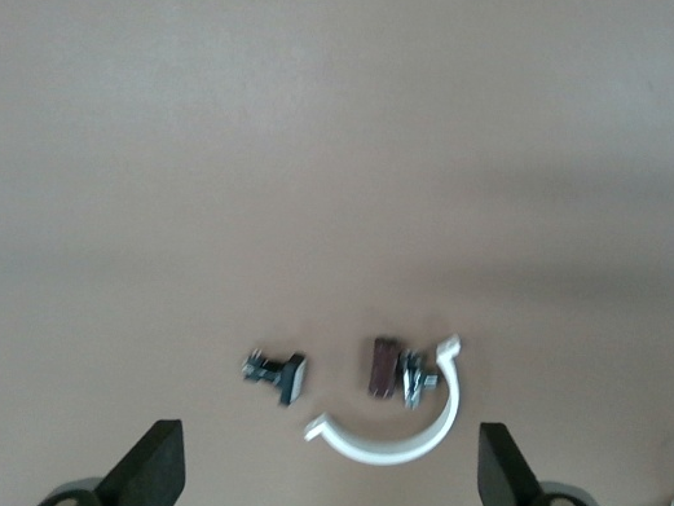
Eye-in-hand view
Depth reading at pixel (79,40)? Tell me briefly.

The z-distance from the camera to pixel (79,40) is 49.1 centimetres.

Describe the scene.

A few small items lie on a plain beige surface: a white curved piece, a dark brown block-like piece, a shiny silver fitting and a small black part. The brown and silver pieces sit close together inside the curve, while the black part lies apart to the left. Two dark gripper fingers reach in from the bottom corners.

Tell me how far into the scene pixel (639,110) sits, measured from the camera. Tell me briefly.

The distance from the camera to pixel (639,110) is 45.3 centimetres.

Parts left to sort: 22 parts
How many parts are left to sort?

22 parts

How far are pixel (580,185) and pixel (547,421) from each other? Tell me briefly.

The estimated distance from pixel (547,421) to pixel (580,185) is 26.3 centimetres.

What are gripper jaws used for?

Grasping and holding objects

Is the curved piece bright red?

No, it's white.

Tell me how far into the scene the black clip seen at (277,375) sits, measured from the camera. Answer in a sentence.

Seen from the camera, the black clip seen at (277,375) lies at a depth of 54.3 centimetres.

